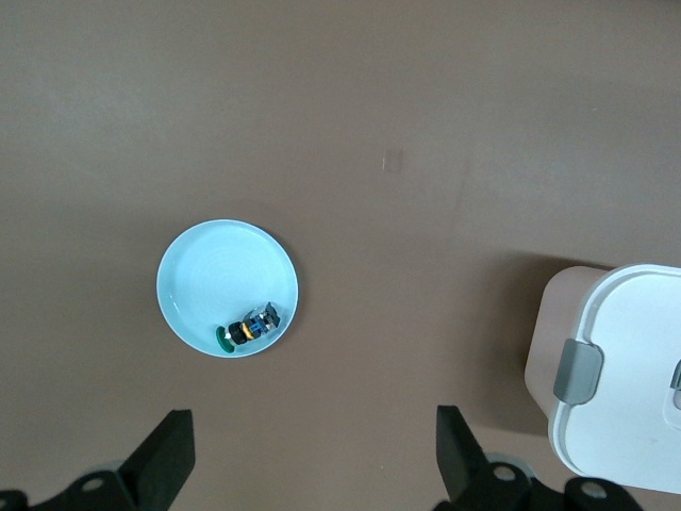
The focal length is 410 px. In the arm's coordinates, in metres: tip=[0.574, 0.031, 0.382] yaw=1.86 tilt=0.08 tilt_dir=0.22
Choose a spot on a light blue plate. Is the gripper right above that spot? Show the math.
Light blue plate: at (223, 268)
Spot straight below the gripper: (337, 257)
Offset right in the picture: about -0.153 m
Offset up in the picture: about -0.012 m
Picture right, in the arm's axes = (cos(yaw), sin(yaw)) = (cos(1.86), sin(1.86)) = (-0.285, 0.958)
Picture up, in the arm's axes = (-sin(yaw), cos(yaw)) = (-0.958, -0.285)
Move = offset right * picture right + offset up * picture up = -0.153 * (-0.285, 0.958) + (-0.012) * (-0.958, -0.285) = (0.055, -0.143) m
Target = tip + move = (0.574, 0.031) + (0.055, -0.143) = (0.629, -0.112) m
Distance to move = sqrt(0.055^2 + (-0.143)^2) = 0.153 m
Lined up (within 0.02 m)? 0.153 >= 0.02, so no
